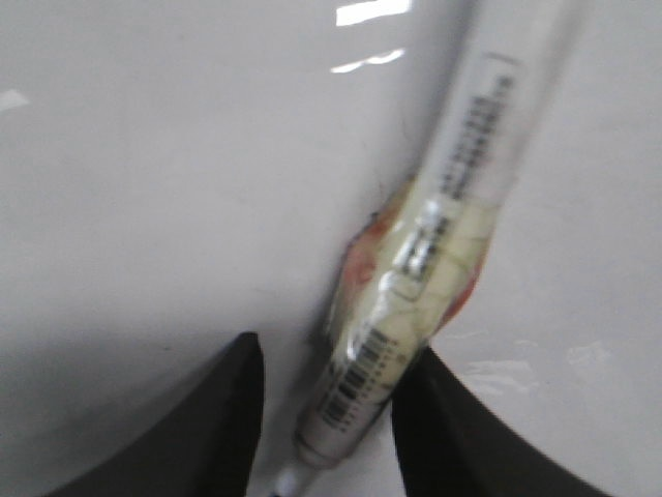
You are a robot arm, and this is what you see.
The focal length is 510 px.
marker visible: yes
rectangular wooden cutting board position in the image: not found
